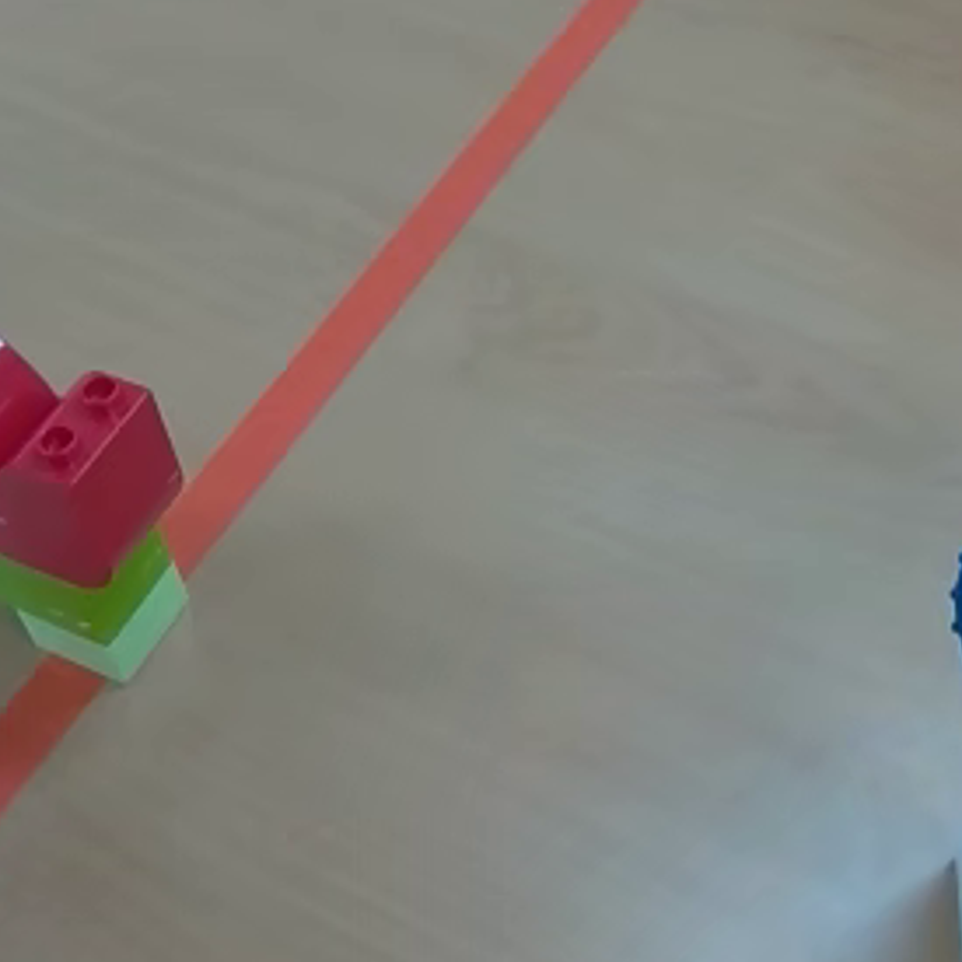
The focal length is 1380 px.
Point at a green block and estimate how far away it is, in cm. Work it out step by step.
Position in the image: (96, 610)
Opposite edges: (8, 603), (154, 582)
Span in the image = √((154 - 8)² + (603 - 582)²) = 148 px
Real span ≈ 3.8 cm
Distance = focal length · real span / span in the image = 1380 · 3.8 / 148 = 35.4 cm
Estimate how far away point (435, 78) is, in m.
0.535
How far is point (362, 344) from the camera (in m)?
0.454
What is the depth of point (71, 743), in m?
0.369
